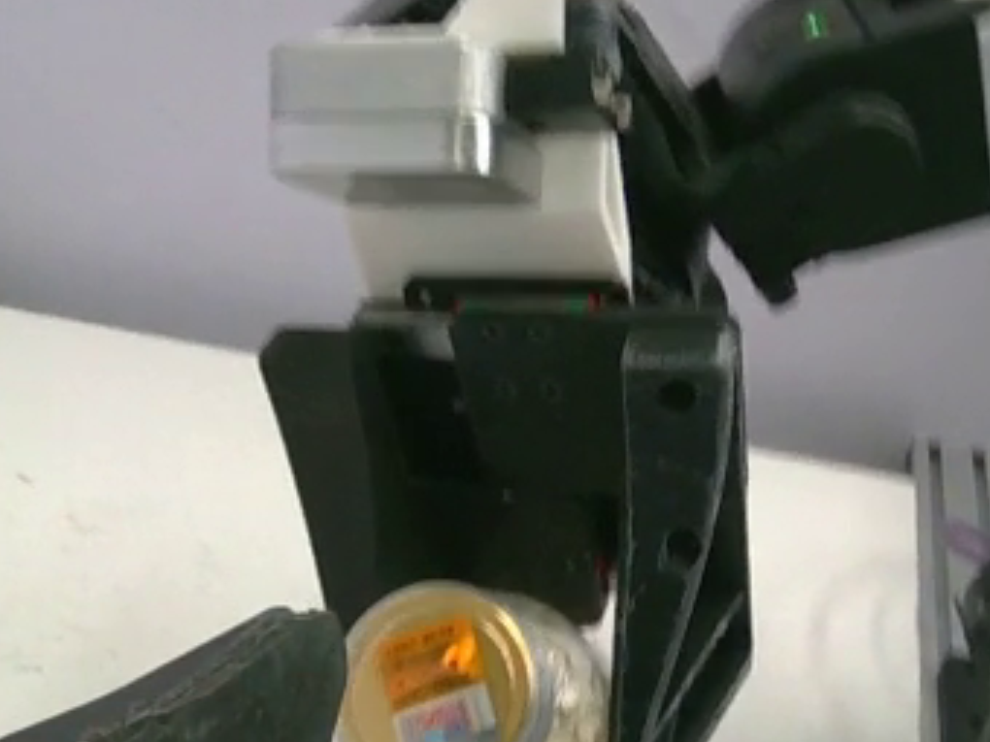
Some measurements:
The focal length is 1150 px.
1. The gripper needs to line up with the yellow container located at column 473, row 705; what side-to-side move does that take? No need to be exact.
Left 34 mm
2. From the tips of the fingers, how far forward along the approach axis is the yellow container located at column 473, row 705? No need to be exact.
20 mm
